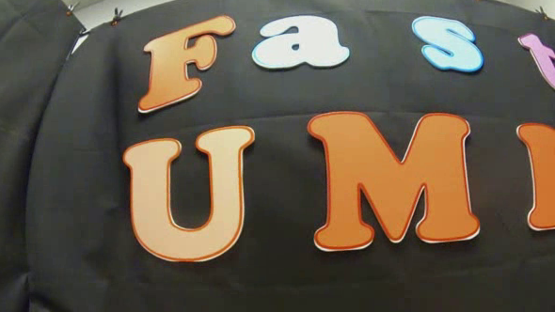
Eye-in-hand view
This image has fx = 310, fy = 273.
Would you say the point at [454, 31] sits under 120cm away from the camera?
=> Yes
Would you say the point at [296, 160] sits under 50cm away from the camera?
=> No
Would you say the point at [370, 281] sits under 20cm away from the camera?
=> No
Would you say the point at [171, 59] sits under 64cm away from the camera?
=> No
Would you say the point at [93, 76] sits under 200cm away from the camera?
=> Yes
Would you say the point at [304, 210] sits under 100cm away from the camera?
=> Yes
